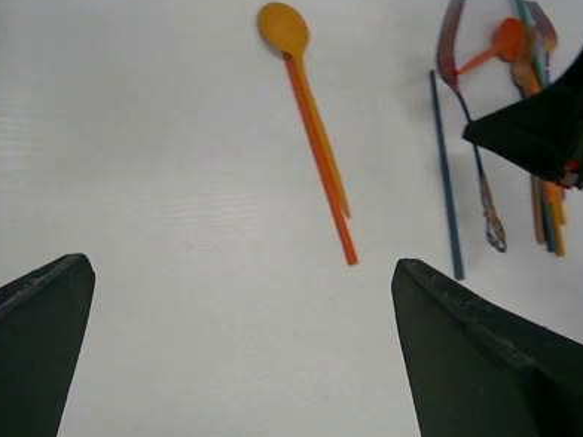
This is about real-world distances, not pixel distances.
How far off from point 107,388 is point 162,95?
0.194 metres

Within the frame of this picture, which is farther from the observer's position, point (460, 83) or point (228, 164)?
point (460, 83)

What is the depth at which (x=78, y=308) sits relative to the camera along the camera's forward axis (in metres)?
0.139

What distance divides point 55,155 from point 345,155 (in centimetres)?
21.9

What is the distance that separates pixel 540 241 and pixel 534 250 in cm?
1.3

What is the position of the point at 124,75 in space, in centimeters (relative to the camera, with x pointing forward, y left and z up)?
(37.9, 11.1, 9.5)

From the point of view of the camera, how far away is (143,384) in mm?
366

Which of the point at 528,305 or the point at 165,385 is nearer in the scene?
the point at 165,385

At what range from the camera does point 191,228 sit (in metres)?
0.392

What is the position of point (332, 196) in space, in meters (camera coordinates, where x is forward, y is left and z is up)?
(0.449, -0.031, 0.017)

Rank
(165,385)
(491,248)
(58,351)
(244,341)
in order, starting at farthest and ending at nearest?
1. (491,248)
2. (244,341)
3. (165,385)
4. (58,351)

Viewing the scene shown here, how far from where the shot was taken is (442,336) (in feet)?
0.369

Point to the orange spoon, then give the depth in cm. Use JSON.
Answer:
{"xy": [284, 27], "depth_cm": 43.9}

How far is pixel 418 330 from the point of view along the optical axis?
130 mm

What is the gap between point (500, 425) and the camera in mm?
86

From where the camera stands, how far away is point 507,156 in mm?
428

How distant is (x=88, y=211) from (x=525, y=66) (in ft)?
1.448

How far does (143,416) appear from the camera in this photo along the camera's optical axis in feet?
1.195
